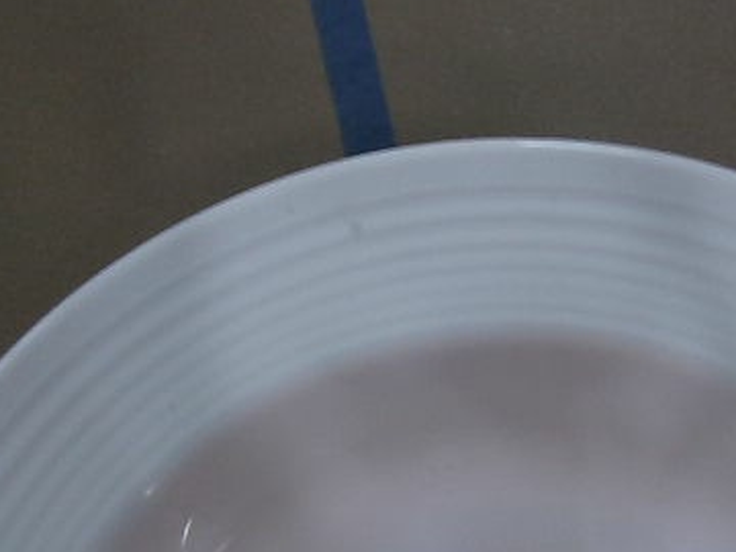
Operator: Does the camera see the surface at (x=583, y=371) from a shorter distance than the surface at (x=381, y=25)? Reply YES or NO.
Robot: YES.
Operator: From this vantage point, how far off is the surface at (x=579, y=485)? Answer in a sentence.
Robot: The distance from the camera to the surface at (x=579, y=485) is 16.2 cm.
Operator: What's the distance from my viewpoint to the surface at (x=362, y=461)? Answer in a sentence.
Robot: Measured from the camera, the surface at (x=362, y=461) is 16.0 cm away.
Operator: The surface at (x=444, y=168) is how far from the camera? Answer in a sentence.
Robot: Looking through the camera, the surface at (x=444, y=168) is about 14.5 cm away.
